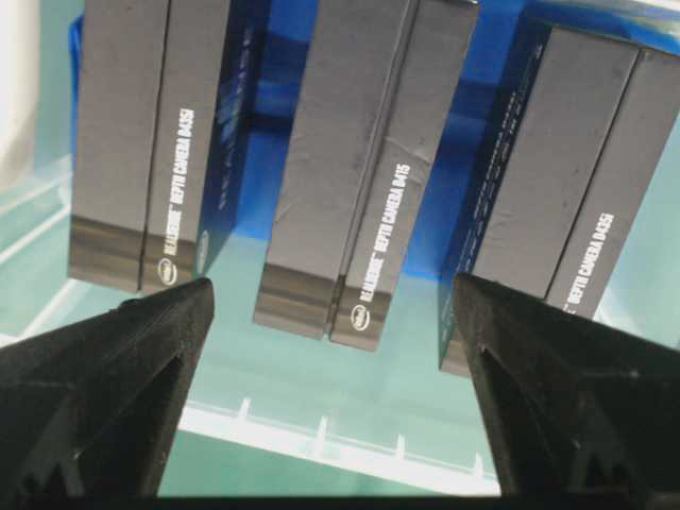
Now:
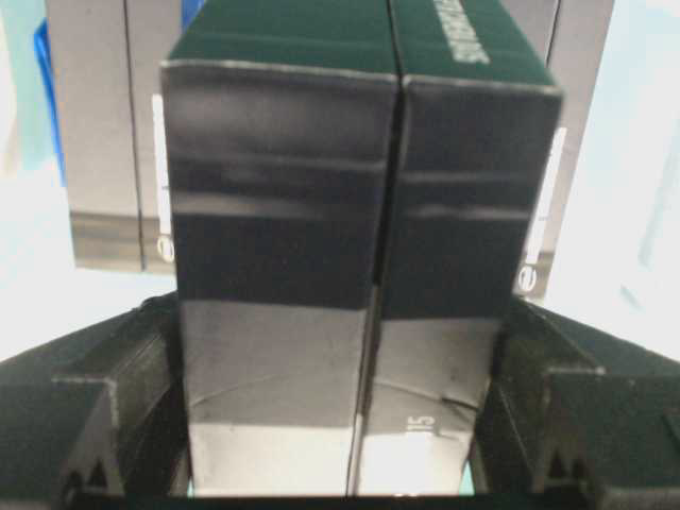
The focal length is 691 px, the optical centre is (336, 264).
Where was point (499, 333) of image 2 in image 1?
on the gripper
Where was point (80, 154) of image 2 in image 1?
[93, 158]
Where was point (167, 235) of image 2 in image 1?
[170, 257]
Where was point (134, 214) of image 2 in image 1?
[139, 230]
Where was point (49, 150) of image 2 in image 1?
[66, 147]
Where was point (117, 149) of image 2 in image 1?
[133, 159]
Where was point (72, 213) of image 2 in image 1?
[75, 218]
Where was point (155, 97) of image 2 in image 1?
[182, 111]
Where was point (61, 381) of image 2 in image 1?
on the gripper
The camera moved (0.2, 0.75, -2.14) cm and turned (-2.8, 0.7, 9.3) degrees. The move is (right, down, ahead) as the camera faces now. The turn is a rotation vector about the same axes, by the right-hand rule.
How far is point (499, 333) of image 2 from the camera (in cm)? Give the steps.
Same point in image 1: it moves with the camera, so can't triangulate
Depth ≈ 11.0 cm
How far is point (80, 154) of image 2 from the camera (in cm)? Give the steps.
Same point in image 1: (93, 158)
Lens distortion: small
With the camera's turn undone = (93, 158) rotated by (2.8, -0.7, -9.3) degrees = (65, 165)
Parallax in x = 65 − 80 = -15 px
Pixels from centre = 65 − 336 = -271 px
Depth = (focal length × move right − pixels from centre × move ahead) / parallax = (691 × 0.2 − (-271) × (-2.14)) / (-15) = (138.2 − 579.94) / (-15) = -441.74 / (-15) = 29.4 cm
